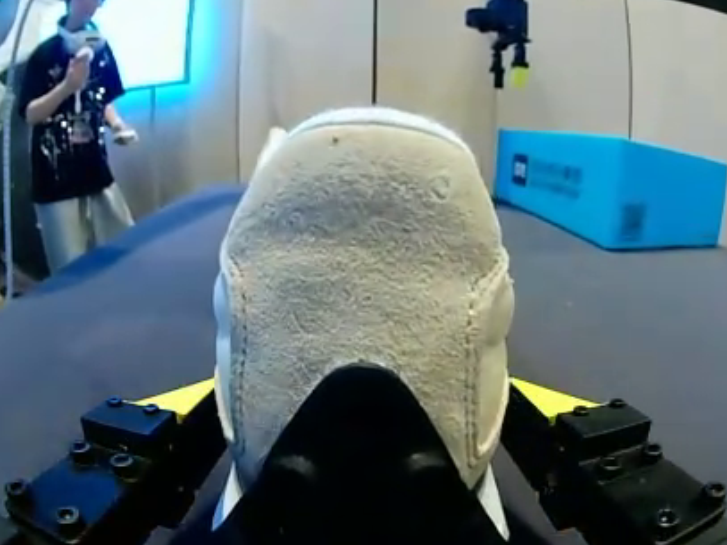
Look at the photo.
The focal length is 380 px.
Find the depth of the spot at x=147, y=113. I need it in m.
Answer:
I'd say 1.62m.
what is distance of the spot at x=140, y=43 to the camera
I need it in m.
Answer:
The camera is 1.43m from the spot at x=140, y=43.
Please tell me whether the spot at x=681, y=226 or the spot at x=461, y=41 is farther from the camera.
Answer:
The spot at x=461, y=41 is deeper.
